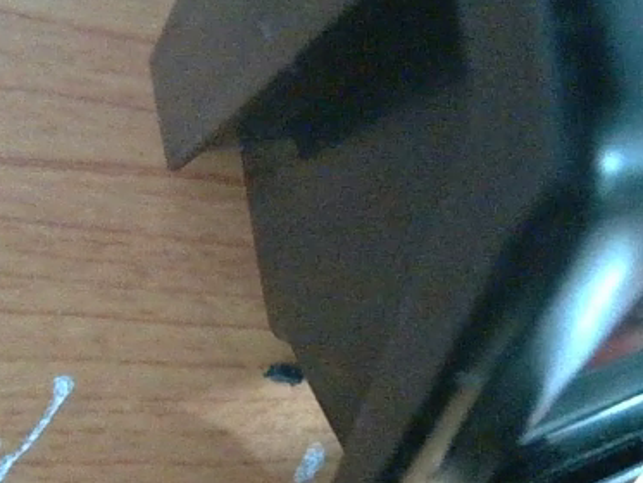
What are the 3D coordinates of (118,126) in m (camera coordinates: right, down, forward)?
(-0.026, -0.015, 0.093)

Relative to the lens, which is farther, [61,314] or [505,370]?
[61,314]

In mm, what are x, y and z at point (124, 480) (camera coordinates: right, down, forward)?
(-26, 32, 90)

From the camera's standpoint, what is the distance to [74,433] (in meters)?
0.09

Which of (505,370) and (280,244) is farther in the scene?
(280,244)

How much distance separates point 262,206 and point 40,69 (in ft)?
0.10

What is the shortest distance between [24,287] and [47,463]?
0.073 ft

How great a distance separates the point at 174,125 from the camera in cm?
8.7

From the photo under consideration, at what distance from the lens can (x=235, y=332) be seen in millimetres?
96

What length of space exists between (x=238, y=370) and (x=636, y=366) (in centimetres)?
5.3

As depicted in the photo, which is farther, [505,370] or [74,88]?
[74,88]

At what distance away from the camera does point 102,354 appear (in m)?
0.09

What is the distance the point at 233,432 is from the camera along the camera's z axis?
0.10 meters

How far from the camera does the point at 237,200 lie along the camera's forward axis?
0.10 m

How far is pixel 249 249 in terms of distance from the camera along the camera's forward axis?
98mm

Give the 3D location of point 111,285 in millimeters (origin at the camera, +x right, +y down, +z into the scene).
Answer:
(-27, 6, 91)

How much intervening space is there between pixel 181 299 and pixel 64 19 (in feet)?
0.12

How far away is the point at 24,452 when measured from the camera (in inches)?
3.41

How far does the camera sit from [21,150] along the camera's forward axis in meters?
0.09
